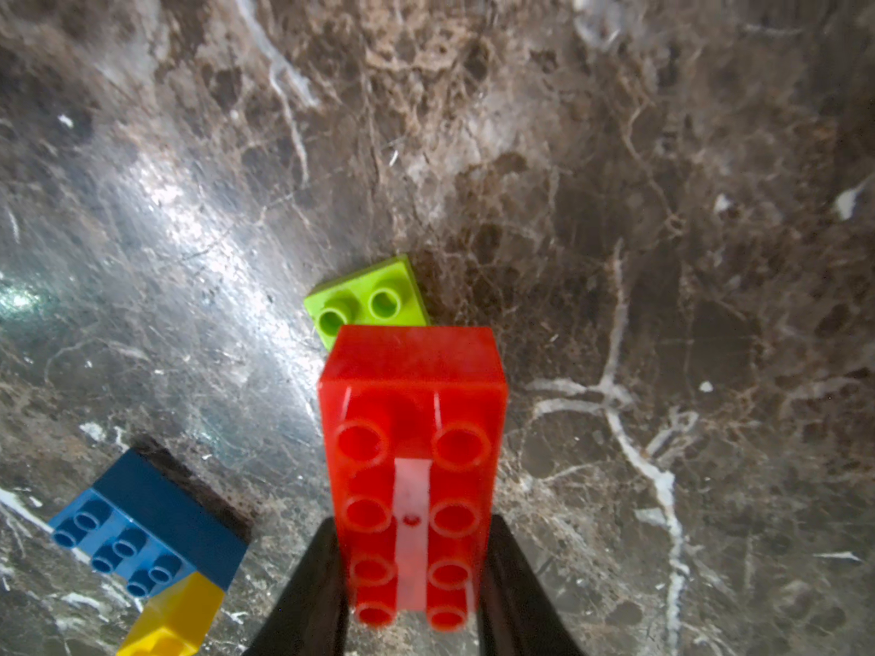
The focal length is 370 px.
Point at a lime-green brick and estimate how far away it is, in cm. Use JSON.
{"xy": [376, 297], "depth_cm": 10.6}
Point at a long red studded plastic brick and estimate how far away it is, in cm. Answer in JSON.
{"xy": [412, 386], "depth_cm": 6.2}
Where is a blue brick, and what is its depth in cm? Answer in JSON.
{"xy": [150, 536], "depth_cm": 13.8}
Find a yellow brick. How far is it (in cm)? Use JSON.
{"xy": [171, 627], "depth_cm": 12.9}
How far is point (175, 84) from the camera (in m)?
0.096
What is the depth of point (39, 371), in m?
0.135
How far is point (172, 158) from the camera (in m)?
0.103
